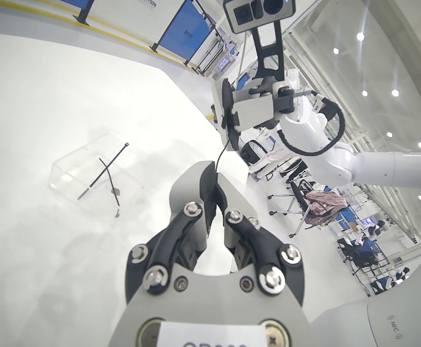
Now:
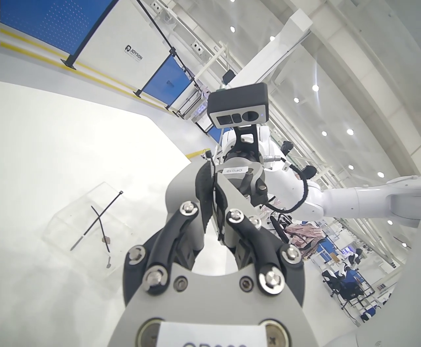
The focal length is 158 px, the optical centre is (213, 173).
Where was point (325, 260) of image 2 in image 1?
[343, 228]
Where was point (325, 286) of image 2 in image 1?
[339, 252]
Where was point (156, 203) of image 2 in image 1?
[169, 160]
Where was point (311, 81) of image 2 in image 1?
[357, 28]
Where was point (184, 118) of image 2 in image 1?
[204, 75]
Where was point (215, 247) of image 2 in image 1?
hidden
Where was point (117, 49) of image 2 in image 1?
out of view
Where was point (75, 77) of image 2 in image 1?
[88, 33]
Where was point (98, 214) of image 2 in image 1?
[106, 165]
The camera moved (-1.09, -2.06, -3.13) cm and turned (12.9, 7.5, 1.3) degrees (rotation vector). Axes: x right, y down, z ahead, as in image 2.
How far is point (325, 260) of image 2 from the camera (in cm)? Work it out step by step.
In image 1: (343, 228)
Lens distortion: too large to triangulate
Estimated depth ≈ 420.1 cm
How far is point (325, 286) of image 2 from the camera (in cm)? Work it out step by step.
In image 1: (339, 252)
Lens distortion: too large to triangulate
Estimated depth ≈ 339.0 cm
